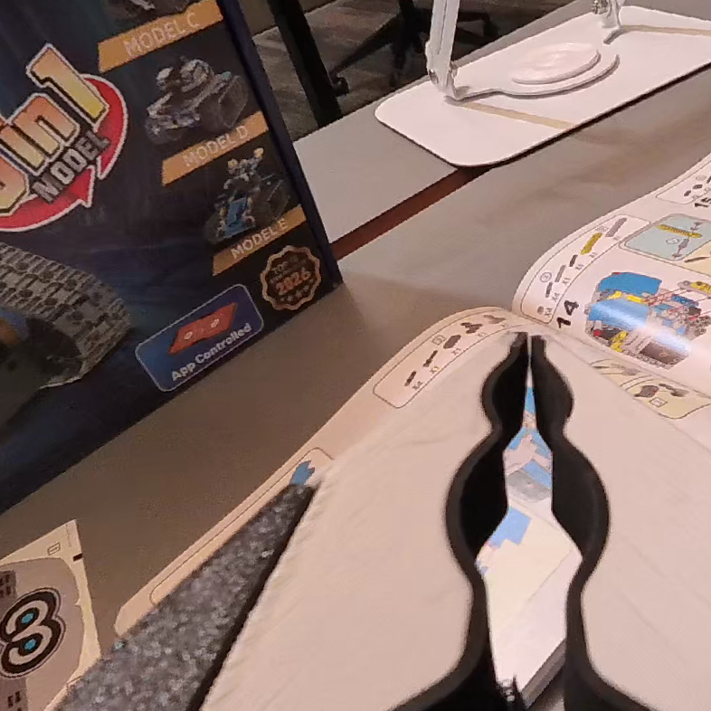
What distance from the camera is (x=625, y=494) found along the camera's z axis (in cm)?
8.7

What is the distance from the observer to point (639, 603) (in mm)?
71

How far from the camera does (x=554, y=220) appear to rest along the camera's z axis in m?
0.354

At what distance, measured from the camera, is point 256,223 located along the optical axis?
0.338 m

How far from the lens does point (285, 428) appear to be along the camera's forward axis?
30.3 cm
